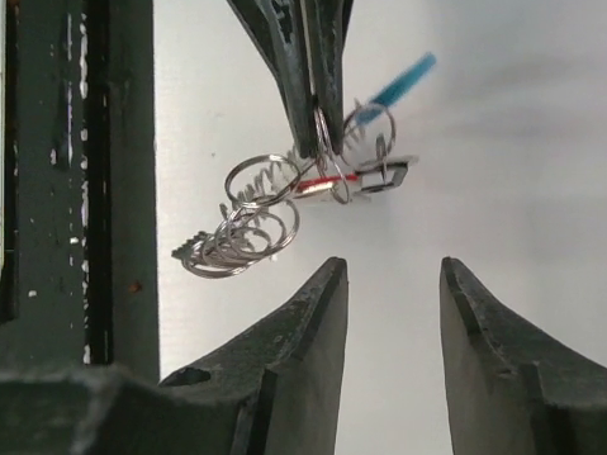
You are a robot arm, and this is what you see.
Input: From the camera's point of view, is point (172, 289) more than 660mm away?
Output: no
Input: Camera distance of point (44, 320) in mm? No need to be exact.
Output: 357mm
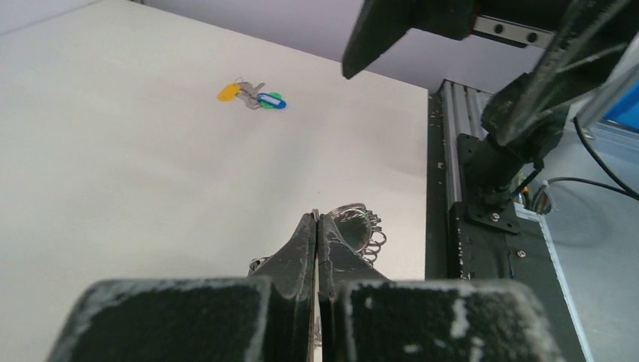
Input: From the camera's point of view, is point (222, 165) more than 200mm away?
Output: yes
Input: Camera distance of point (605, 146) in mm? No need to be exact.
Output: 643mm
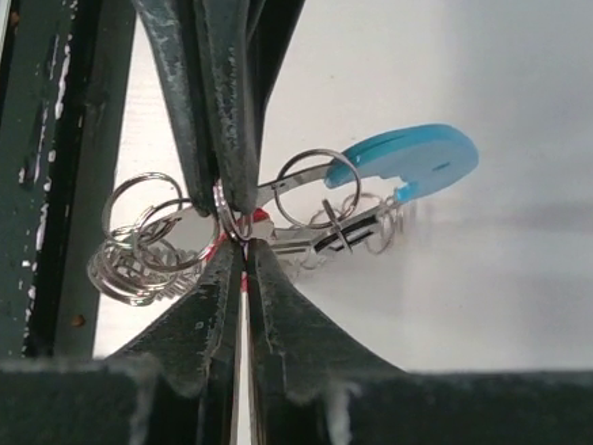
Input: From the camera's point of view, is point (392, 296) more than 200mm away?
Output: yes
Input: Camera distance of point (546, 159) in mm? No need to be exact.
Output: 305mm
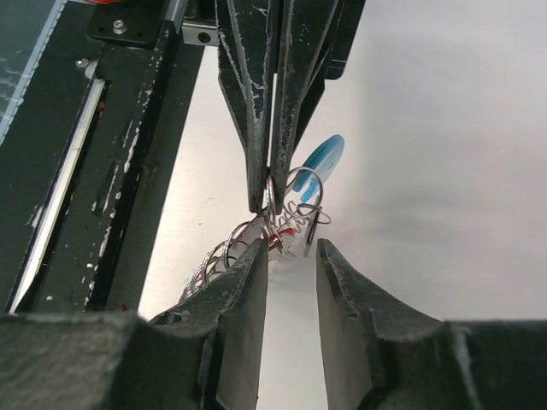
Input: From the camera's point of view, is point (538, 264) more than 200mm away?
Output: yes
Input: Camera distance of point (284, 230) in mm? No need to be exact.
Output: 162mm
